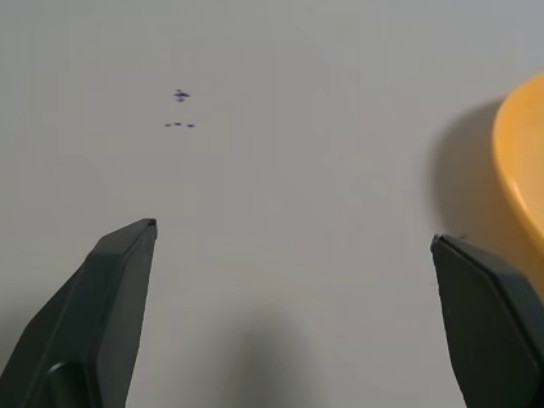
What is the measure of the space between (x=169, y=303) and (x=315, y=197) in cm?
7.6

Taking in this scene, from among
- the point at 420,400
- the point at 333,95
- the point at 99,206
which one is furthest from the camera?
the point at 333,95

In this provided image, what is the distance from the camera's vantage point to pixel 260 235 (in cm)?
20.2

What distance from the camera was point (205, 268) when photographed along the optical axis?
191 millimetres

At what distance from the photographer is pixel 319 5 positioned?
1.065 ft

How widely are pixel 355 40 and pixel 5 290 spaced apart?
8.79 inches

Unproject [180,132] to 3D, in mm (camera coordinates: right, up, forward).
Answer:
(-44, 34, 243)

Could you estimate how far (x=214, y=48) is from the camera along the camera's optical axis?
0.29 metres

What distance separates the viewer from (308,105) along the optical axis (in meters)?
0.26

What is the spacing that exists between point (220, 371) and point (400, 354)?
6.0 centimetres

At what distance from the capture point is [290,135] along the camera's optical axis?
24.3 cm

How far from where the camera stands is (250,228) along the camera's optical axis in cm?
20.4

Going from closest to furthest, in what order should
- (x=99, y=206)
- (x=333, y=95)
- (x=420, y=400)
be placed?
1. (x=420, y=400)
2. (x=99, y=206)
3. (x=333, y=95)

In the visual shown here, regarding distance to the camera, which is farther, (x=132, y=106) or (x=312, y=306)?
(x=132, y=106)

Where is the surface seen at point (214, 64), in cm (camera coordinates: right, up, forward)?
(-3.2, 7.7, 28.3)

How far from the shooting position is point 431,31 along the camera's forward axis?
0.983ft

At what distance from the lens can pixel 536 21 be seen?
0.31 meters

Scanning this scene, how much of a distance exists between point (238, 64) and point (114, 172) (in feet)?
0.33

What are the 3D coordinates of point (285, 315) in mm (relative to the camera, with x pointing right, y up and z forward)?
(5, -39, 178)

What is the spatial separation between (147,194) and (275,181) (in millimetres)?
55

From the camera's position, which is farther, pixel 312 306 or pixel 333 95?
pixel 333 95

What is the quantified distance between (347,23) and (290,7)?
0.04m

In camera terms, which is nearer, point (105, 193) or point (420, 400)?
point (420, 400)
